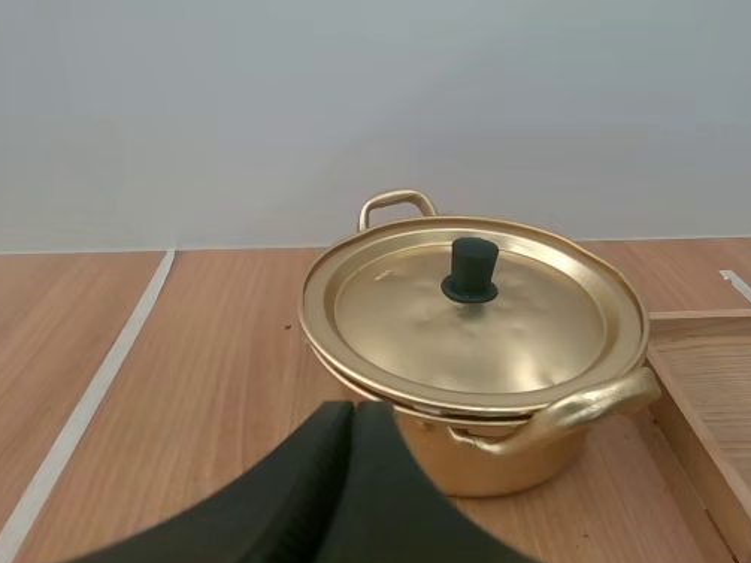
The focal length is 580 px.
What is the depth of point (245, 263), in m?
0.47
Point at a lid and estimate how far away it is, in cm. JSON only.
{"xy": [450, 315], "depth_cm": 27.0}
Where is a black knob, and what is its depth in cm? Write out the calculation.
Position in the image: (471, 285)
Opposite edges: (469, 302), (471, 238)
Span in the image = sqrt((471 - 469)^2 + (302 - 238)^2) = 64 px
Physical span: about 3.1 cm
Distance = focal length * physical span / span in the image = 580 * 3.1 / 64 = 28.1 cm
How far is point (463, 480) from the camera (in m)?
0.26
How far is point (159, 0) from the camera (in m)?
0.39
